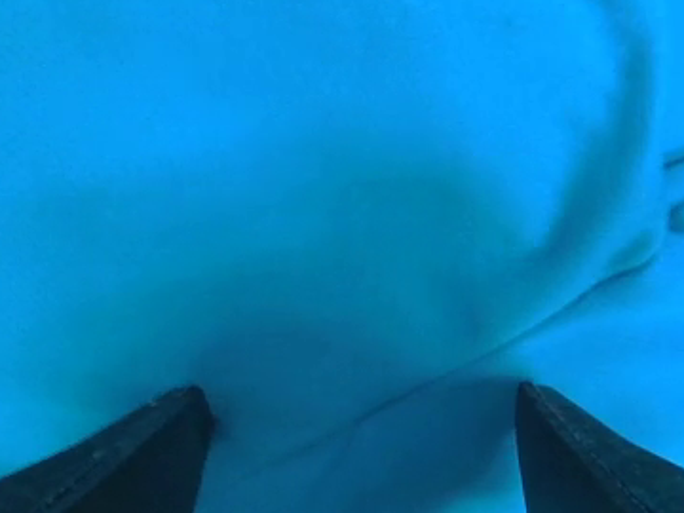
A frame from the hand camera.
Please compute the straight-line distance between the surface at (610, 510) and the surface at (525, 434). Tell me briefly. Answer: Just about 5.2 centimetres.
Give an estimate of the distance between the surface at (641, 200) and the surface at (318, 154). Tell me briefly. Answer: About 6.4 centimetres, straight-line.
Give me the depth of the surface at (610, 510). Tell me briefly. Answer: Approximately 8.4 centimetres.
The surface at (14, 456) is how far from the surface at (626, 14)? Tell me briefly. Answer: Close to 14.6 centimetres.
